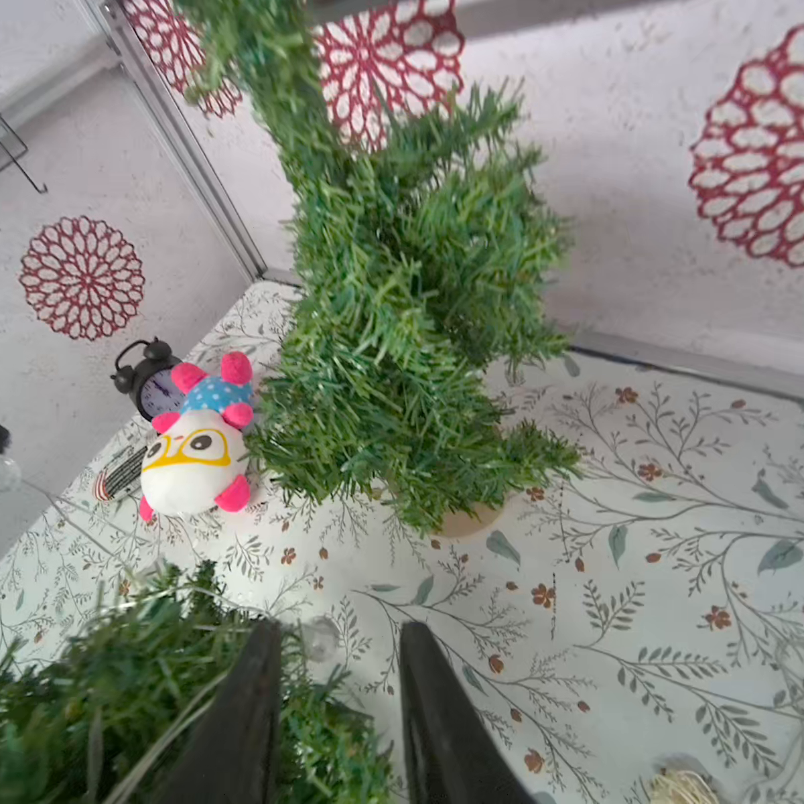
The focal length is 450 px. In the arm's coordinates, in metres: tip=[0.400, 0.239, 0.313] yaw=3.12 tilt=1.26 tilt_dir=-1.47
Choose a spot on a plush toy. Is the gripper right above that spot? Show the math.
Plush toy: pixel (195, 459)
Going straight down, the gripper lands at: (512, 795)
Offset right in the picture: about -0.257 m
Offset up in the picture: about 0.262 m
Picture right, in the arm's axes = (cos(yaw), sin(yaw)) = (cos(3.12), sin(3.12)) = (-1.000, 0.022)
Picture up, in the arm's axes = (-sin(yaw), cos(yaw)) = (-0.022, -1.000)
Move = offset right * picture right + offset up * picture up = -0.257 * (-1.000, 0.022) + 0.262 * (-0.022, -1.000) = (0.251, -0.268) m
New position = tip + move = (0.400, 0.239) + (0.251, -0.268) = (0.651, -0.029) m
Length of the move = sqrt(0.251^2 + (-0.268)^2) = 0.367 m
Lined up (within 0.02 m)? 0.367 >= 0.02, so no
